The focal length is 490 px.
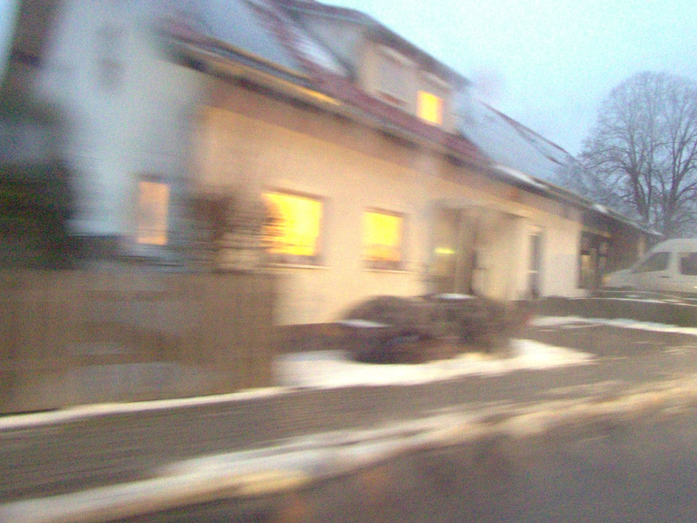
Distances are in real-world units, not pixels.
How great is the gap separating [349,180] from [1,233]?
5.48 meters

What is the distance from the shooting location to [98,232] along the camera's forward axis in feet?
31.3

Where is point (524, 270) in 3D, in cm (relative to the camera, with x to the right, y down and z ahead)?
(538, 24, 1437)

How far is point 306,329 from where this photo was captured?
8.38 meters

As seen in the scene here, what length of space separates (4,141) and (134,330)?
2.01 metres

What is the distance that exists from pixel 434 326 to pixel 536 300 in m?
9.32

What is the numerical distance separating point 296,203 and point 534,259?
31.9 ft

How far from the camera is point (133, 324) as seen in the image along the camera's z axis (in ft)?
16.0

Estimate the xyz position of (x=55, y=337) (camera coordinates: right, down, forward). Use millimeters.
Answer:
(-2607, 658, 4650)

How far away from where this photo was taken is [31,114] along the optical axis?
16.6 feet

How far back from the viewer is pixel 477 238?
1235 centimetres

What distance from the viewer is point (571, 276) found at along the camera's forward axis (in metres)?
17.1

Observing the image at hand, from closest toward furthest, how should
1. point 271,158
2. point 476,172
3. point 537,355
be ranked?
1. point 537,355
2. point 271,158
3. point 476,172

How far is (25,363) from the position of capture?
14.9ft

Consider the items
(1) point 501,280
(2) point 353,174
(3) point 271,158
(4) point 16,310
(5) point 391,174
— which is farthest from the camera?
(1) point 501,280

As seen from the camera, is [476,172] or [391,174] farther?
[476,172]

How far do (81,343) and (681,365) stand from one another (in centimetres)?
789

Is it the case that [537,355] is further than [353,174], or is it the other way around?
[353,174]

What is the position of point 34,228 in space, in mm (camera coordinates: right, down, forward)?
(-3041, -307, 5126)

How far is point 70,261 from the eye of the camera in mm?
5920

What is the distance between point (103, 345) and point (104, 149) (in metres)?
5.94

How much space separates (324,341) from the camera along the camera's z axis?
8.40m

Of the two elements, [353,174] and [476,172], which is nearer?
[353,174]
